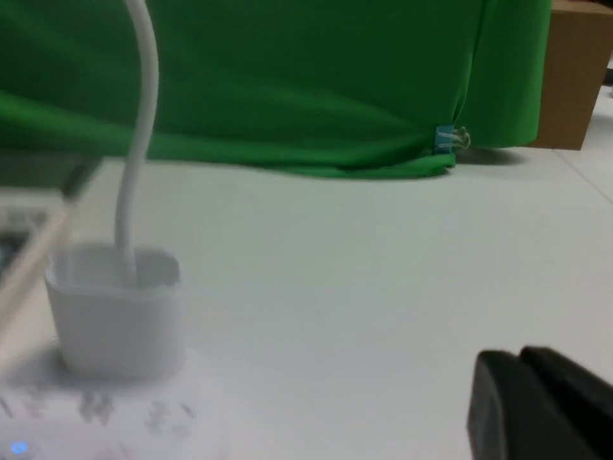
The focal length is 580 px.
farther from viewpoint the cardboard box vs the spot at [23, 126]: cardboard box
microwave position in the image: No microwave in this image.
